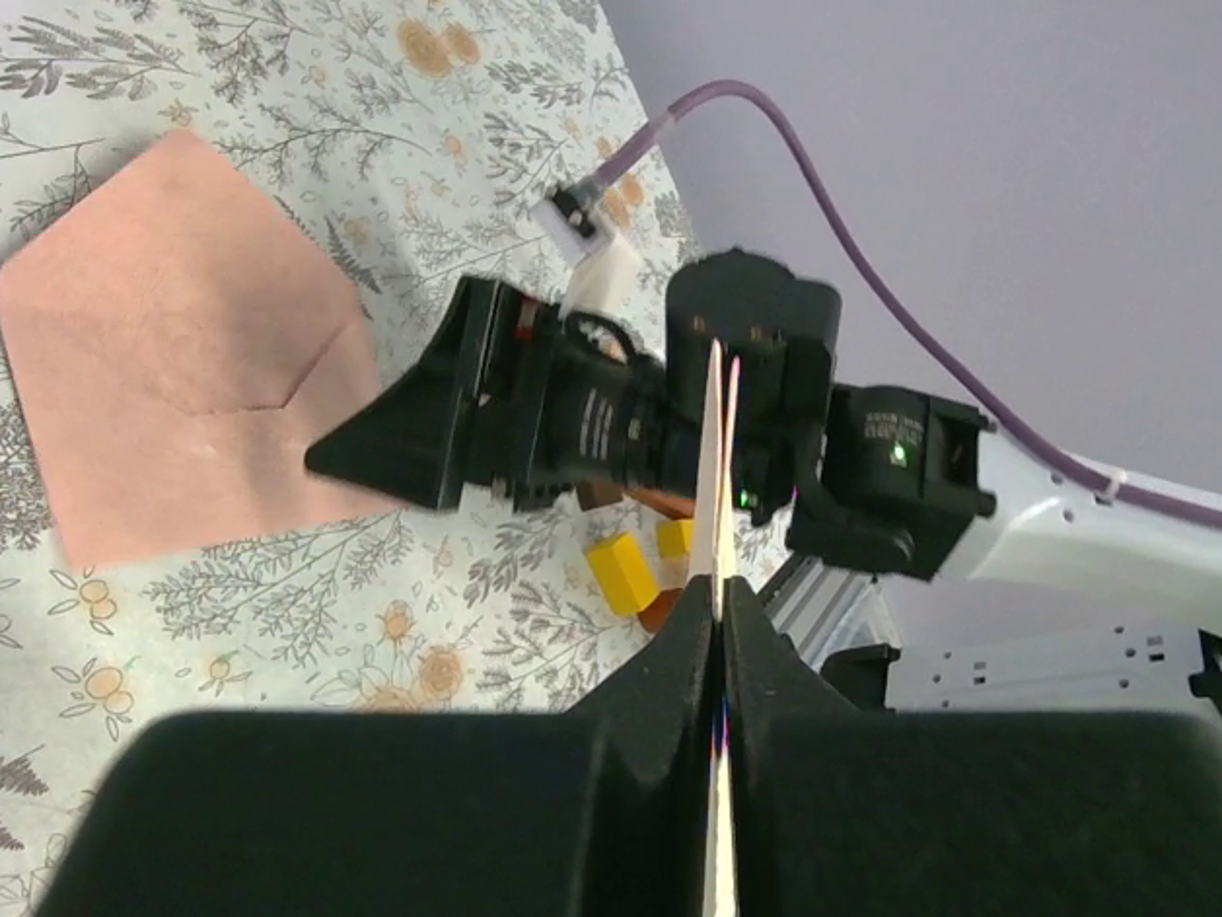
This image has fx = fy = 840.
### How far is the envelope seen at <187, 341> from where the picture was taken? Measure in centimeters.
~38.6cm

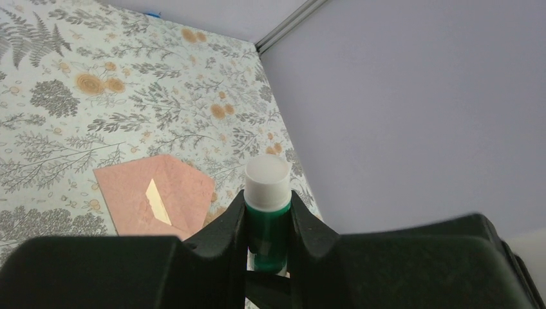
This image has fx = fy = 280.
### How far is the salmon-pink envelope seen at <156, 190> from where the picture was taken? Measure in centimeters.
~47.6cm

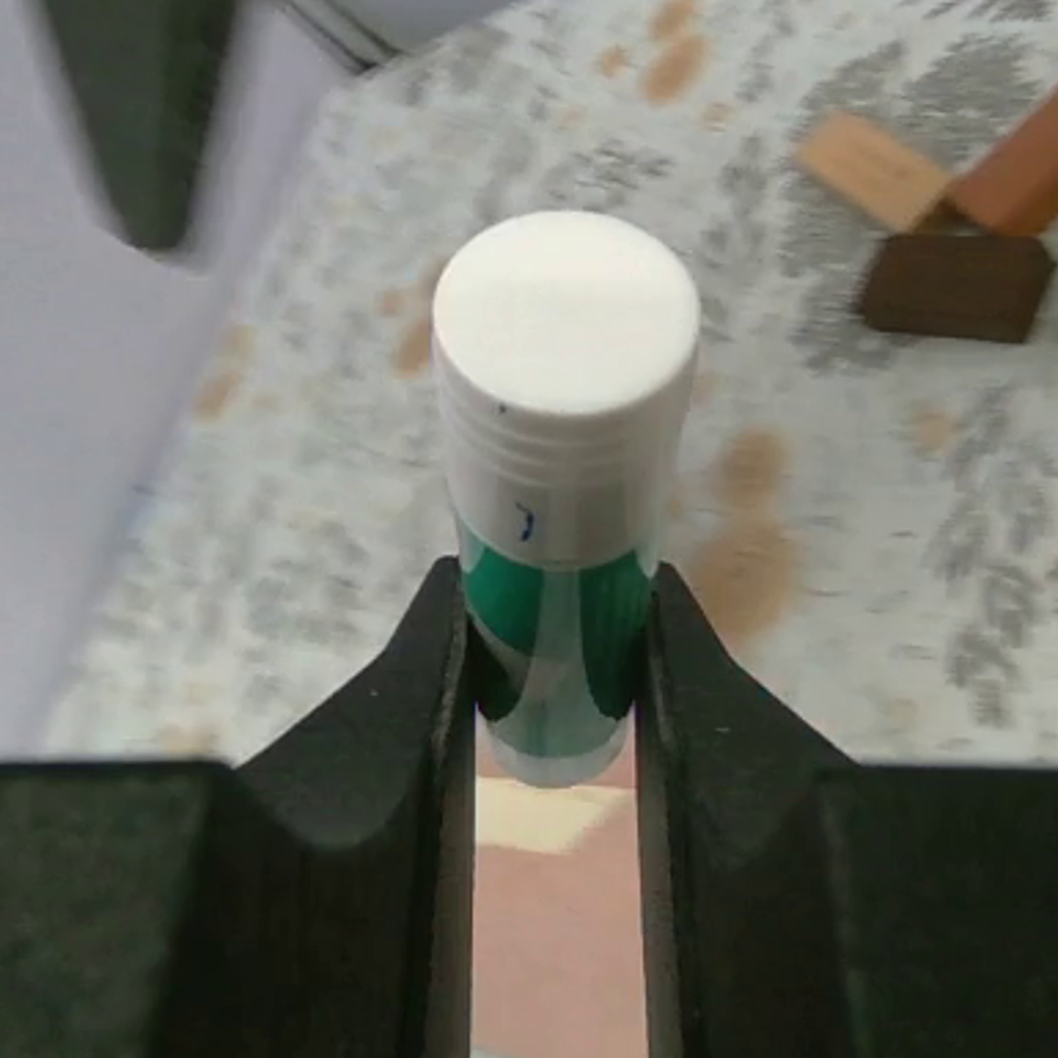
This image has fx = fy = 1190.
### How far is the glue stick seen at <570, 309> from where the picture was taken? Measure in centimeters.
~8.7cm

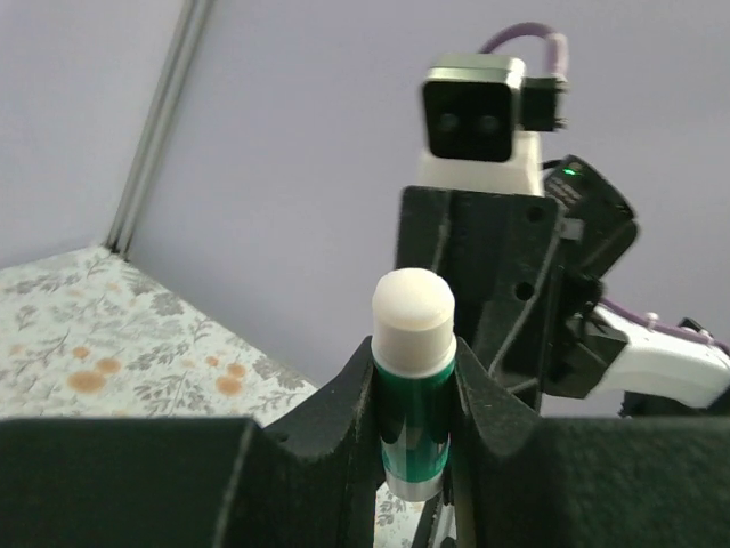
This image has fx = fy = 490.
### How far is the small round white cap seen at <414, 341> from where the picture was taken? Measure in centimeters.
~10.3cm

